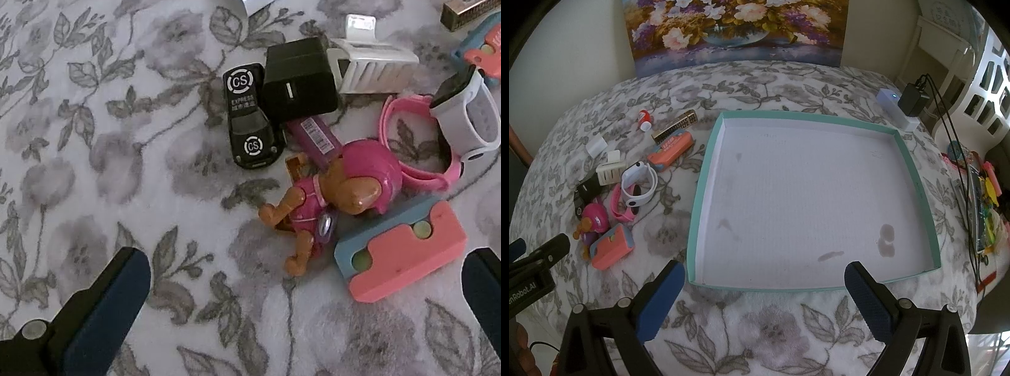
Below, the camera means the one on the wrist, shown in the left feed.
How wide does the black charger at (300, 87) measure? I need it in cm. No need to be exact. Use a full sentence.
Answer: To fit around the black charger at (300, 87), the fingers should spread 4 centimetres.
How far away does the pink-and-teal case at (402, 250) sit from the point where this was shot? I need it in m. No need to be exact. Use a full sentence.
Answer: From the lens, the pink-and-teal case at (402, 250) is about 0.19 metres away.
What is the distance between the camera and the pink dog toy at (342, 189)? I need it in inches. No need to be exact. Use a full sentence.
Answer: The range from the camera to the pink dog toy at (342, 189) is 7 inches.
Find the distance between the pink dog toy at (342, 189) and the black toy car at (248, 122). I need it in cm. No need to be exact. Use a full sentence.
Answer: From the pink dog toy at (342, 189) to the black toy car at (248, 122) it is 8 centimetres.
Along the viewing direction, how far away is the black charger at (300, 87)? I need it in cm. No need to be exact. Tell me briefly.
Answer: The depth of the black charger at (300, 87) is 22 centimetres.
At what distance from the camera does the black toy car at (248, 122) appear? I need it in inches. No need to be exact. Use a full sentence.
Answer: Along the camera's viewing axis, the black toy car at (248, 122) is 9 inches out.
